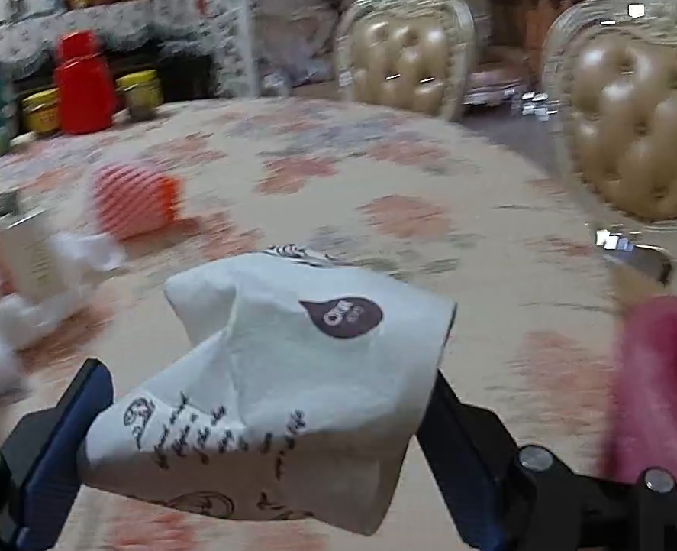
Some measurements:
Input: Locate a red jug and estimate the distance from the camera (centimeters).
Output: x=82, y=95, 87 centimeters
Input: The crumpled white printed paper bag near x=285, y=400 is how far from the camera, in centimeters? No need to be exact.
Output: It's about 8 centimeters away.
Input: The surface at x=248, y=461 or the surface at x=610, y=167: which one is farther away from the camera?
Output: The surface at x=610, y=167 sits farther back.
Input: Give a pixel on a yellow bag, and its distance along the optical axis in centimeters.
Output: I can't see the yellow bag here.
Input: What's the depth to the surface at x=202, y=443, in centimeters? No need to be exact.
Output: Roughly 7 centimeters from the viewpoint.
